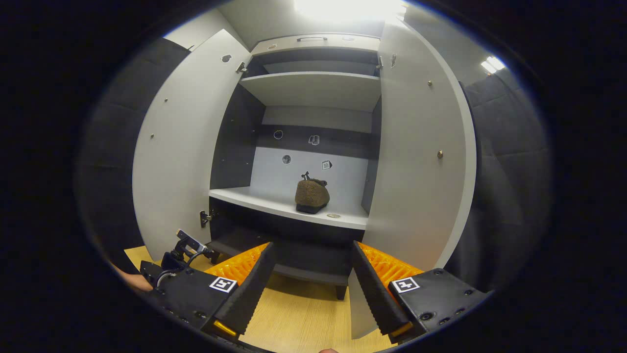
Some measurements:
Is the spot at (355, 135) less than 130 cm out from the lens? yes
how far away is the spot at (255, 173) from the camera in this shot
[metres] 0.683 m
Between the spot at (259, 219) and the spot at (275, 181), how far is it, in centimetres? 20.9 cm
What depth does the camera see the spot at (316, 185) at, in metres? 0.394 m
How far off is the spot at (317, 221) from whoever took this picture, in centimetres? 36.4 cm
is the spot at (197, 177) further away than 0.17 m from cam yes
